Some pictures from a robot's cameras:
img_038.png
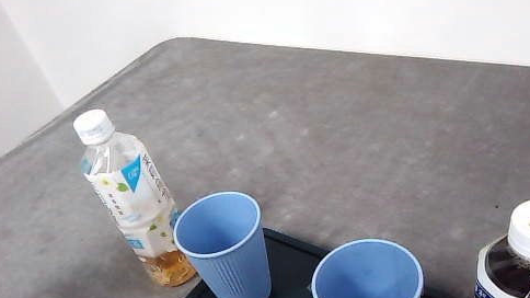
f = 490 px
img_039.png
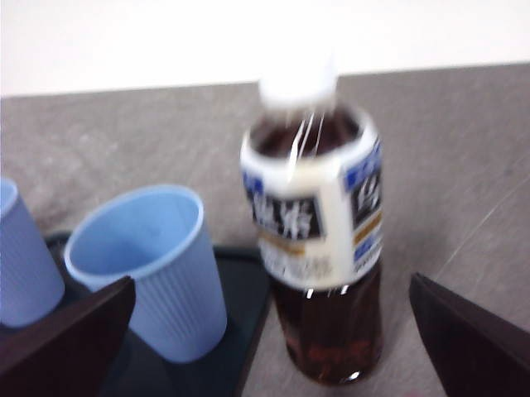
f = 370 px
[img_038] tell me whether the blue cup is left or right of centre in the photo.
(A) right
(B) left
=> A
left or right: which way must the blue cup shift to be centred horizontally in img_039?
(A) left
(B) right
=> B
